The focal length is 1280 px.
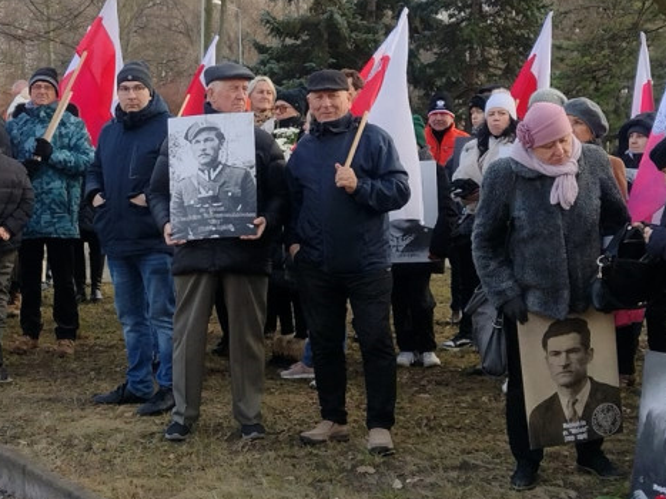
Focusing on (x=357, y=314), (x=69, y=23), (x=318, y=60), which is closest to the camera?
(x=357, y=314)

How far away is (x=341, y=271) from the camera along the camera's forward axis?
7025mm

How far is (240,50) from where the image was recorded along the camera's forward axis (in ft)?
162

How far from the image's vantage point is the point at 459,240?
990cm

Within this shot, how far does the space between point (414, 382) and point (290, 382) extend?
901 mm

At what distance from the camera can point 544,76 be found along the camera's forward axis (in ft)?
33.3

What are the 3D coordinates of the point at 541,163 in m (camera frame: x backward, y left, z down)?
(-6.35, -1.02, -0.43)

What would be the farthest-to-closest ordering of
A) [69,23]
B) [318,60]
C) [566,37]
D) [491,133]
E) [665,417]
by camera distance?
[566,37]
[318,60]
[69,23]
[491,133]
[665,417]

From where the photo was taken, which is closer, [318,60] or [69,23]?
[69,23]

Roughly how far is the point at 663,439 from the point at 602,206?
1350 millimetres

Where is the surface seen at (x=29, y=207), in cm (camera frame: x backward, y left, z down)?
(-949, 228, -32)

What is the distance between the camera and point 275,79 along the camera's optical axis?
2849cm

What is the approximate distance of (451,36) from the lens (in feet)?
94.2

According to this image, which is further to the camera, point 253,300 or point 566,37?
point 566,37

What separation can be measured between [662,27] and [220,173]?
1372cm

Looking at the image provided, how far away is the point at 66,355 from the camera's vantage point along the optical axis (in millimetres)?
10322

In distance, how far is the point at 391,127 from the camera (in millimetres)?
8014

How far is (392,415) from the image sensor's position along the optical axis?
722 centimetres

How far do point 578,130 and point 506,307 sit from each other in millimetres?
1327

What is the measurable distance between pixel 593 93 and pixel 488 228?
19.5 m

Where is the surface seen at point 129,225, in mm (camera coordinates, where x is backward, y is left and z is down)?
(-8052, 1293, -149)

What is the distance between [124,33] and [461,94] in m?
13.8

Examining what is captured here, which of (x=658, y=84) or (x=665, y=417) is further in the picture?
(x=658, y=84)
